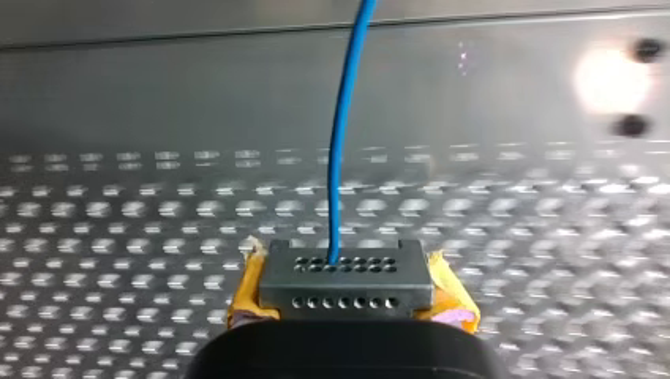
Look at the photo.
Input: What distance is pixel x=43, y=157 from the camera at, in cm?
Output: 24cm
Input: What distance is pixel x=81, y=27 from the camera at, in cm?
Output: 22cm
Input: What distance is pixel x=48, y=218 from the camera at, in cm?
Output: 25cm
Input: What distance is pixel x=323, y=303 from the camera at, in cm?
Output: 11cm
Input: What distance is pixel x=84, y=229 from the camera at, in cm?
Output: 25cm
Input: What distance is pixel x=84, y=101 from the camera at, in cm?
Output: 23cm
